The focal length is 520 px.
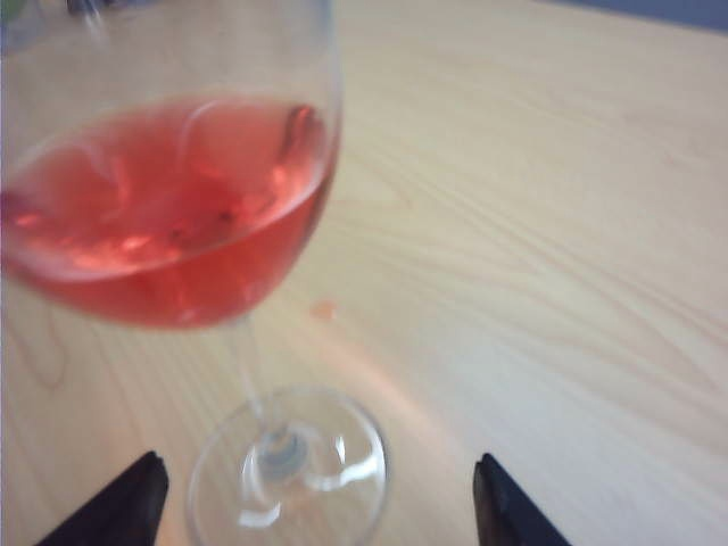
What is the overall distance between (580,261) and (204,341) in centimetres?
19.7

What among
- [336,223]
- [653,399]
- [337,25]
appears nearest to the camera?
[653,399]

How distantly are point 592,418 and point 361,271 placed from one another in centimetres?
13.4

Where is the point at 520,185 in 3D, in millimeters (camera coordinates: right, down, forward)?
(96, -55, 331)

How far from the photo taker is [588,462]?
0.630ft

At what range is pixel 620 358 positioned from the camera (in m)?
0.226

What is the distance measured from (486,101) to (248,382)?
311mm

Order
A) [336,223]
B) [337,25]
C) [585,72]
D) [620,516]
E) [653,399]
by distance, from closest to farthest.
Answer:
1. [620,516]
2. [653,399]
3. [336,223]
4. [585,72]
5. [337,25]

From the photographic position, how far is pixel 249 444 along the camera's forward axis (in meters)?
0.208

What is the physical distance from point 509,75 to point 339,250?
270 millimetres

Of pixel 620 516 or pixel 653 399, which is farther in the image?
pixel 653 399

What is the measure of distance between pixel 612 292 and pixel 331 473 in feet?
0.527

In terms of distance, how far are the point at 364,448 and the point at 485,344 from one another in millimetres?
74

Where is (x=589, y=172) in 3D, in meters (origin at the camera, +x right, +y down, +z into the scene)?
(0.142, -0.064, 0.337)

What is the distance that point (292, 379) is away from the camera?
0.231 metres

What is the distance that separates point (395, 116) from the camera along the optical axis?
1.380 feet

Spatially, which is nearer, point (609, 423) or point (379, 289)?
point (609, 423)

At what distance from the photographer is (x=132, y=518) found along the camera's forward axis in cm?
8.5

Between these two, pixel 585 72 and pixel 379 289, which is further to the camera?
pixel 585 72

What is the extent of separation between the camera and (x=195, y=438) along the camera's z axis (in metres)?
0.212

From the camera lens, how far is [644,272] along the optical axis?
0.265 meters

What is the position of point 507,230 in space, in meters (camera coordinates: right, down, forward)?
(0.079, -0.024, 0.299)

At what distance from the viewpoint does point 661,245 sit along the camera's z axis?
0.279 meters
